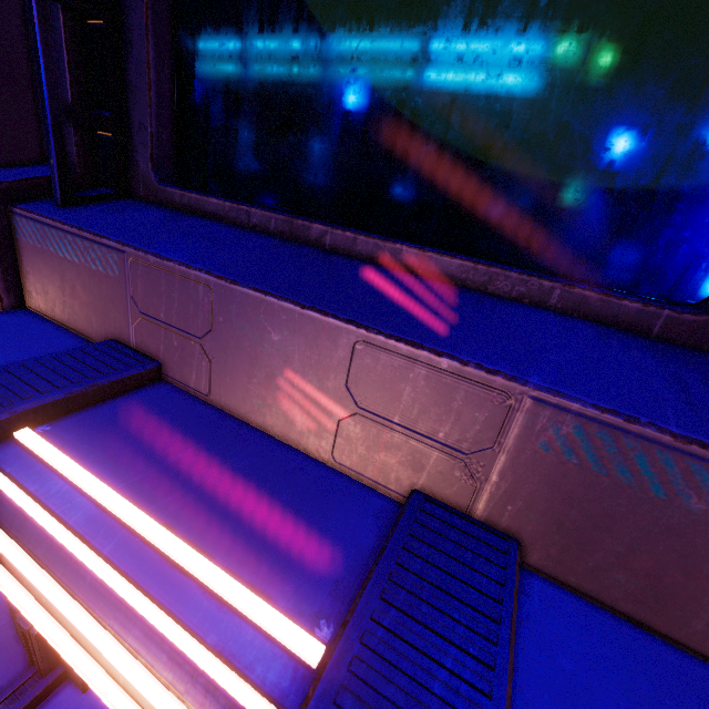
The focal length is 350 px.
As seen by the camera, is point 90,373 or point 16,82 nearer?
point 90,373

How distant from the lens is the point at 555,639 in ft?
3.47

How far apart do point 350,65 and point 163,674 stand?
2413mm

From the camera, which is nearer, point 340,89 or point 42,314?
point 340,89

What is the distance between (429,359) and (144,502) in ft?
3.59

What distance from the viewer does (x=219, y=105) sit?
2.11m

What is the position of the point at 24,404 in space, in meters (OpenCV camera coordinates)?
(-1.30, 0.20, 1.40)

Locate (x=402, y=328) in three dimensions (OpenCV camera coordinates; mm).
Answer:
(176, -95, 1295)

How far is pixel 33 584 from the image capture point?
107cm

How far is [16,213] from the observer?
213 centimetres

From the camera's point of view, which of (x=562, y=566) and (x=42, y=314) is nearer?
(x=562, y=566)

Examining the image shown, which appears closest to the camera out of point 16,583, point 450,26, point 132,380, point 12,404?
point 16,583

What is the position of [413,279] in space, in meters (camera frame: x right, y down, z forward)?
(0.27, -0.34, 1.63)

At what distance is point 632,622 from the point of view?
115 cm

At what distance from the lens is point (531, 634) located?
3.47ft

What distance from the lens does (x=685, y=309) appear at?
130 centimetres

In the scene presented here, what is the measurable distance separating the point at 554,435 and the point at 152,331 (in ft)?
6.16

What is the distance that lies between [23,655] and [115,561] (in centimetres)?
560

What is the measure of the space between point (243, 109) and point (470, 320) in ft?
5.97

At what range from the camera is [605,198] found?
4.70 ft

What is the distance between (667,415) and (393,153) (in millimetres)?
1546

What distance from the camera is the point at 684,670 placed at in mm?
1044

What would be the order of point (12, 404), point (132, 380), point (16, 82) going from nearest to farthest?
point (12, 404) < point (132, 380) < point (16, 82)
